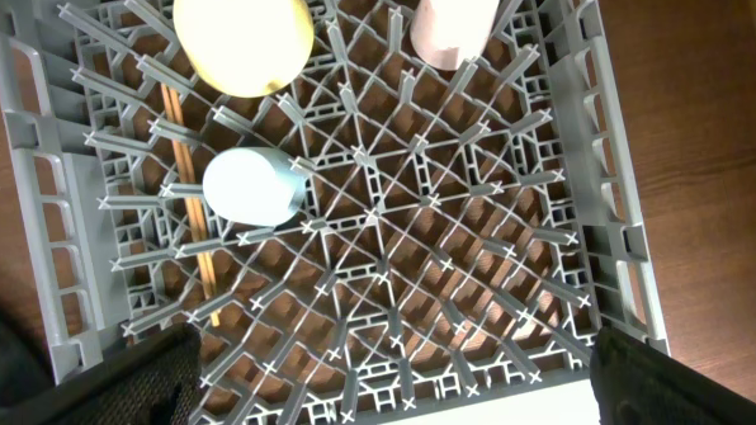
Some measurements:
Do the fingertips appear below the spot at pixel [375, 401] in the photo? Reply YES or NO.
NO
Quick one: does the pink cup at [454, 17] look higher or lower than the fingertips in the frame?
higher
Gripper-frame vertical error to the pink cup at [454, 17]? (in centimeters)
6.5 up
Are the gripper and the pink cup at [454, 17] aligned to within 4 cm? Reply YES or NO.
NO
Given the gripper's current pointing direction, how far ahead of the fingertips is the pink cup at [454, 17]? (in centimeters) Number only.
29.0
